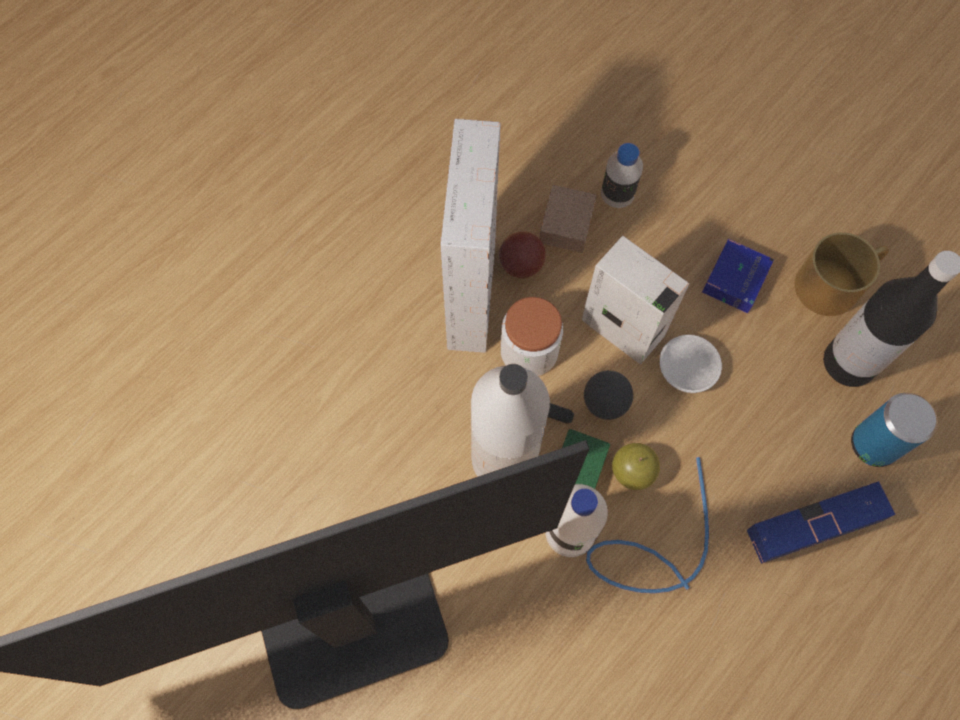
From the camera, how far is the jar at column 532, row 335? 1.25 m or so.
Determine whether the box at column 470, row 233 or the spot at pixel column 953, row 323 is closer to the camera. The box at column 470, row 233 is closest.
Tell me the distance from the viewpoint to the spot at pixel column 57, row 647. Roughly 0.81 m from the viewpoint.
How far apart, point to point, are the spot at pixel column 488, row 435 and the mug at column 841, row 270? Roughly 0.65 m.
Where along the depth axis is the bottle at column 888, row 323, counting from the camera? Somewhere near 1.17 m.
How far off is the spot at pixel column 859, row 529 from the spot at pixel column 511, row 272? Close to 0.58 m.
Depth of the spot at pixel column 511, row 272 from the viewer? It's about 1.36 m away.
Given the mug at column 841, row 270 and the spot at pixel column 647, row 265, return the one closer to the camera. The spot at pixel column 647, row 265 is in front.
